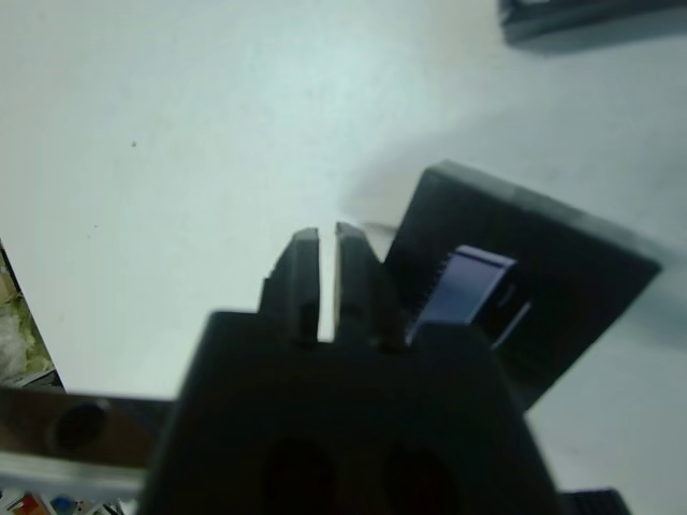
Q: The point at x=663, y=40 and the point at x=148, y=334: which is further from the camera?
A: The point at x=148, y=334
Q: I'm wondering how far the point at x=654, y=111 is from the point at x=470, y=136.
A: 43 millimeters
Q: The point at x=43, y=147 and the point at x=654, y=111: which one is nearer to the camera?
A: The point at x=654, y=111
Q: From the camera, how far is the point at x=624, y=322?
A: 93 millimeters
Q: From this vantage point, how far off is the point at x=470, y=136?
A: 97 millimeters
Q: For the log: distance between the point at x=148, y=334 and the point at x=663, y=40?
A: 316 millimeters
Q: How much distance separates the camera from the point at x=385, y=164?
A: 114 millimeters
